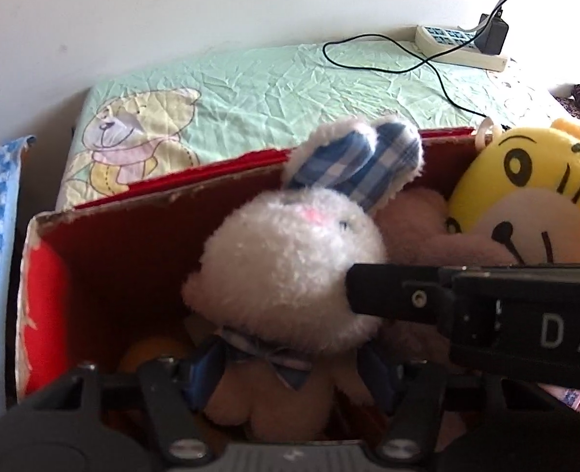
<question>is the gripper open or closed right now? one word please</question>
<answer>open</answer>
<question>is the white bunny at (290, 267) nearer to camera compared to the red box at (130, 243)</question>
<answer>yes</answer>
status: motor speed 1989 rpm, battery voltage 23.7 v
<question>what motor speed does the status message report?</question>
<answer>1989 rpm</answer>
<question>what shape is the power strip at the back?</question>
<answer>it's a long rectangular block.</answer>
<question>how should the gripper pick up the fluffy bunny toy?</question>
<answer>grip it gently around its soft body and lift it slowly so it doesn't snag on the other toys.</answer>
